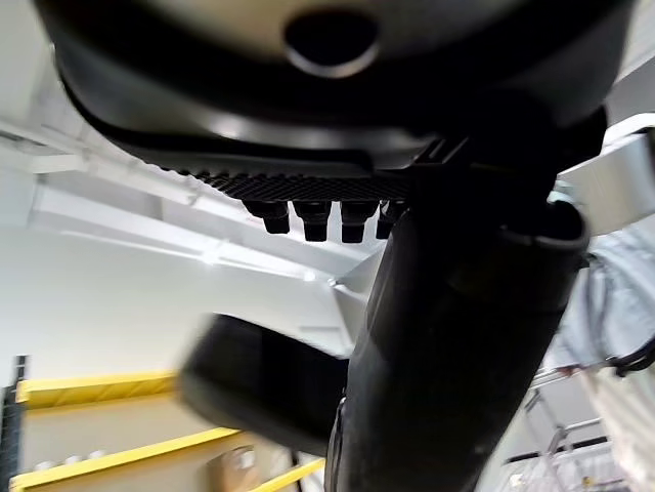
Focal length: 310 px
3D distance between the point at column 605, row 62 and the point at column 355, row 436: 0.102 meters
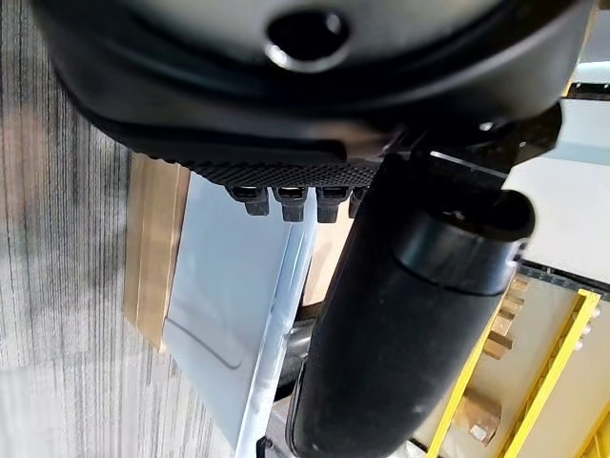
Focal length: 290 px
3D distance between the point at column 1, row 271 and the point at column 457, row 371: 0.676 meters
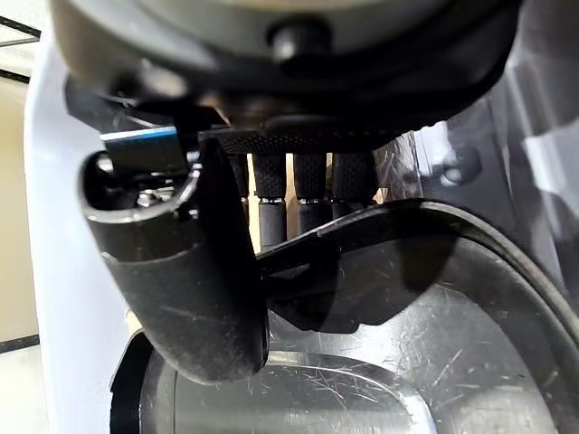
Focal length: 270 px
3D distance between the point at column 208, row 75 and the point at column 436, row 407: 0.113 meters
